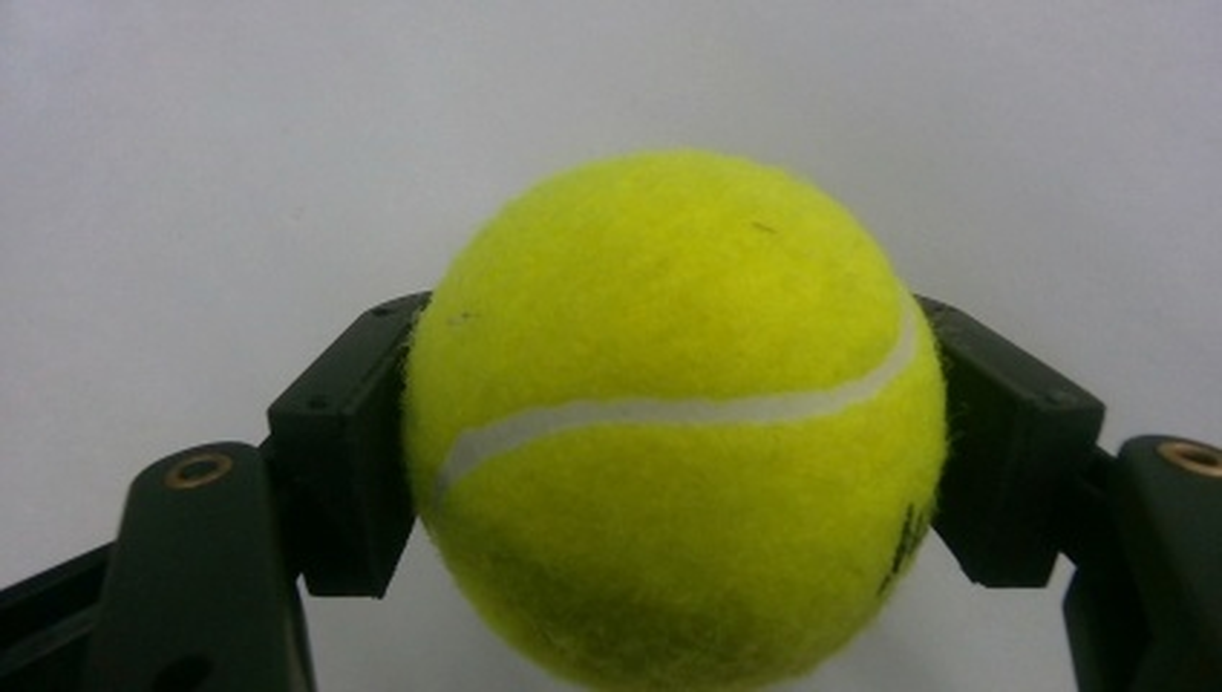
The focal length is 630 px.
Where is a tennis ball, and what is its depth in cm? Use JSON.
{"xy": [675, 422], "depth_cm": 5.9}
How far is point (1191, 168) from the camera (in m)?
0.159
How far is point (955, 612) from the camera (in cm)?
14.0
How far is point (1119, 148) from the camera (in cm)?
16.1
